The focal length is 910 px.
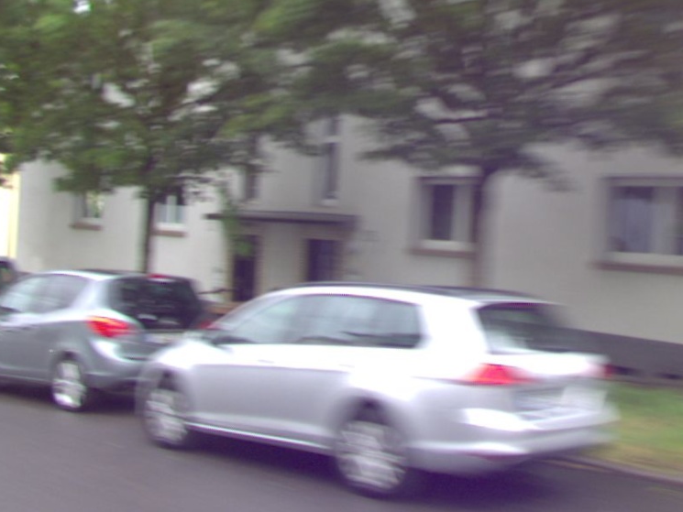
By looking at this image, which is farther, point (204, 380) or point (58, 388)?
point (58, 388)

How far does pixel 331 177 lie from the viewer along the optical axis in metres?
17.6

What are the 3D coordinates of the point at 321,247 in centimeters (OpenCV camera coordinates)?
(-33, -16, 1753)

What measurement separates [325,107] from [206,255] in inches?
364

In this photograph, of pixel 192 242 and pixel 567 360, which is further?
pixel 192 242

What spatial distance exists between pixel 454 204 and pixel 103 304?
6864mm

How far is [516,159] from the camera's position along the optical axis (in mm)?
9462

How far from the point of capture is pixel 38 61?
16.0 meters

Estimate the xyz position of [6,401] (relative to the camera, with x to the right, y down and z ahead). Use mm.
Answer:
(-3978, 1712, 11833)

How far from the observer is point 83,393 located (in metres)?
10.5

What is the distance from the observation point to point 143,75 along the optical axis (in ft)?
50.5

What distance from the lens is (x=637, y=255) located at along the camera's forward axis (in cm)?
1241

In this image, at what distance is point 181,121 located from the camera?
14.9 meters

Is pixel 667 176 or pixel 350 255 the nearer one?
pixel 667 176

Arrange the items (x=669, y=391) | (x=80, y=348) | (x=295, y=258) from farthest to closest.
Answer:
1. (x=295, y=258)
2. (x=80, y=348)
3. (x=669, y=391)

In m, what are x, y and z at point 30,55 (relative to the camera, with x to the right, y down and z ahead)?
(-4.96, -3.18, 15.83)

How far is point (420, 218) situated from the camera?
1560 cm

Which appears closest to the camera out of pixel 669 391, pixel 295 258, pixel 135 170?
pixel 669 391

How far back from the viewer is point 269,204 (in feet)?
60.9

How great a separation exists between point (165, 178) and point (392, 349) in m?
9.32

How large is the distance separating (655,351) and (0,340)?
326 inches

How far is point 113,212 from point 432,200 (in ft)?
33.5

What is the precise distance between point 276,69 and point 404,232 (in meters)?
3.78
